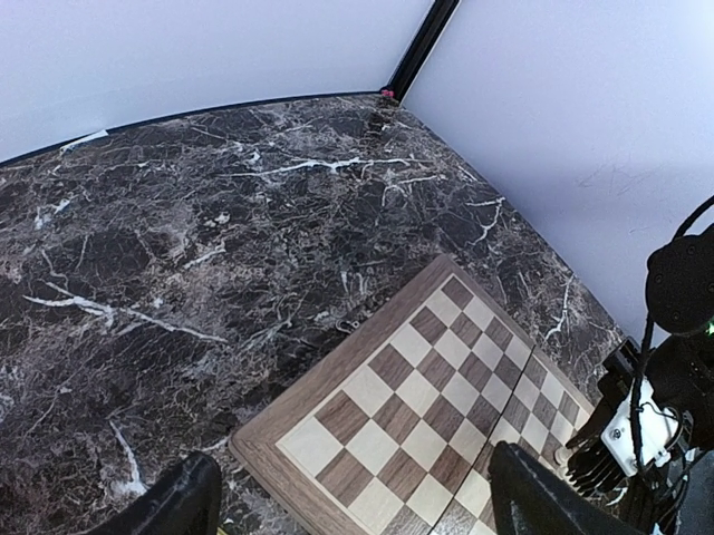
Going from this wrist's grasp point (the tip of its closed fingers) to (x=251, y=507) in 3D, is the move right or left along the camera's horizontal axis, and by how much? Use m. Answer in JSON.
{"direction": "left", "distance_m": 0.065}

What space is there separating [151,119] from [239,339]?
323 mm

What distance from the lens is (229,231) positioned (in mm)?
342

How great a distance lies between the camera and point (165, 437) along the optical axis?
218mm

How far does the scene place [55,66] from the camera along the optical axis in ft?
0.88

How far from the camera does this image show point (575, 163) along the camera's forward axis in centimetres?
56.3

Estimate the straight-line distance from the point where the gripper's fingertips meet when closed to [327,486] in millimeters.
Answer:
152

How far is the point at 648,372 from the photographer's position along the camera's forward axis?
0.21 m

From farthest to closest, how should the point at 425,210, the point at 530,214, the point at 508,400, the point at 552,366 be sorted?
1. the point at 530,214
2. the point at 425,210
3. the point at 552,366
4. the point at 508,400

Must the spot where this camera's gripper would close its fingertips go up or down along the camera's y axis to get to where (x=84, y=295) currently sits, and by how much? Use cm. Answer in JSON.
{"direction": "up", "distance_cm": 3.3}

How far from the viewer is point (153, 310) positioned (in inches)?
10.55

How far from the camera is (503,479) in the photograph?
0.261 feet

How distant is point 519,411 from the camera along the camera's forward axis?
1.019 ft

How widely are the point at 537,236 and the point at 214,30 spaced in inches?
21.96

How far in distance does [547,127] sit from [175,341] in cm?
64.4

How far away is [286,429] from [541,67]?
2.174 feet

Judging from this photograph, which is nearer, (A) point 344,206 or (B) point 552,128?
(A) point 344,206

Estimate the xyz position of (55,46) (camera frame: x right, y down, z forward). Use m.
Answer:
(-0.287, -0.219, 0.254)

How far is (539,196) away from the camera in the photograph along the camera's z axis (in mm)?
631

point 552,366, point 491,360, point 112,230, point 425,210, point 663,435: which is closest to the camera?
point 663,435

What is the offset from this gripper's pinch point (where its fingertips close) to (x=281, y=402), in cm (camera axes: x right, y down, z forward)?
(-4.6, 3.5, 14.9)

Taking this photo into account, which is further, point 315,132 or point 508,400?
point 315,132

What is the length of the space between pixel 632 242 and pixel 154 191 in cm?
70.6

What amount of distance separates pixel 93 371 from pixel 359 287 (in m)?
0.24

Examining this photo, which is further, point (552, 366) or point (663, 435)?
point (552, 366)

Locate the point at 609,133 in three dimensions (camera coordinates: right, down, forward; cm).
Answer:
(43.1, -22.4, 50.1)

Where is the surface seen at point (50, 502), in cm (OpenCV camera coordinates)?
(-18.6, 14.6, 15.7)
